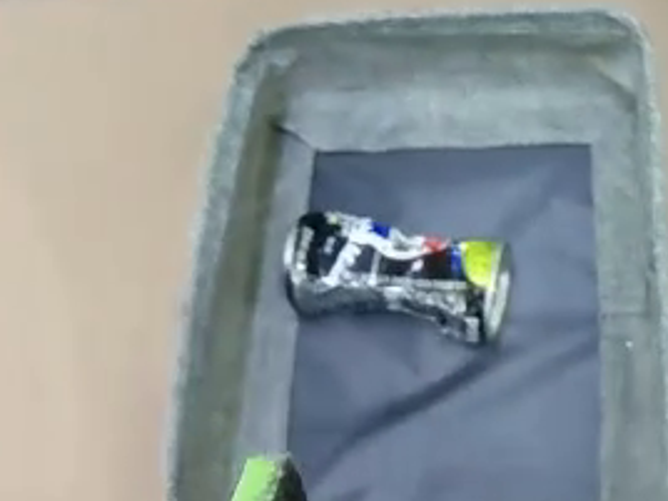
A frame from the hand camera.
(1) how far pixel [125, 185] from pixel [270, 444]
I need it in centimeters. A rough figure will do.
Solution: Estimated: 20 centimeters.
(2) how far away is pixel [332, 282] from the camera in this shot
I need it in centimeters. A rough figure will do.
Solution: It's about 45 centimeters away.
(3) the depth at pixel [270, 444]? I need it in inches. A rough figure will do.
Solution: It's roughly 18 inches from the lens.
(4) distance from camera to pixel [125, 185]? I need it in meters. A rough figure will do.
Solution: 0.56 meters.
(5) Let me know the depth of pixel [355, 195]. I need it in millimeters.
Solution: Around 511 millimeters.
